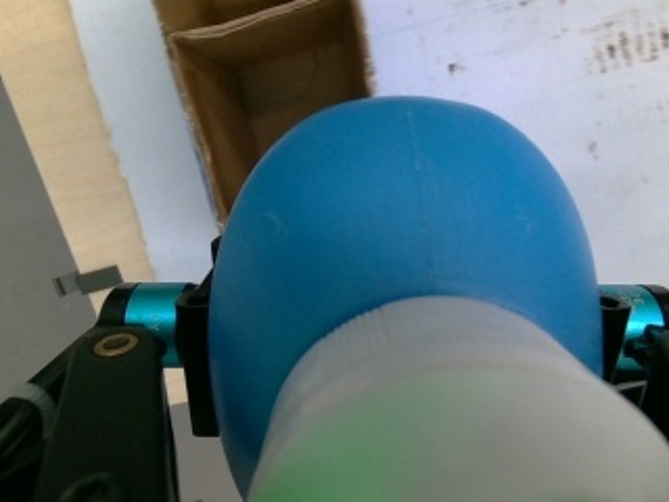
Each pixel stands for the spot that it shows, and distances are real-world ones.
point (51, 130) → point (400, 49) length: 32.5 centimeters
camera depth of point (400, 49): 38.3 centimeters
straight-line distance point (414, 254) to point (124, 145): 40.7 centimeters
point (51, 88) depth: 41.1 centimeters
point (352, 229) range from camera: 8.3 centimeters
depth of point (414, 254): 8.1 centimeters
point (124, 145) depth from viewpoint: 41.8 centimeters
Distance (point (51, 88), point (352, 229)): 44.2 centimeters
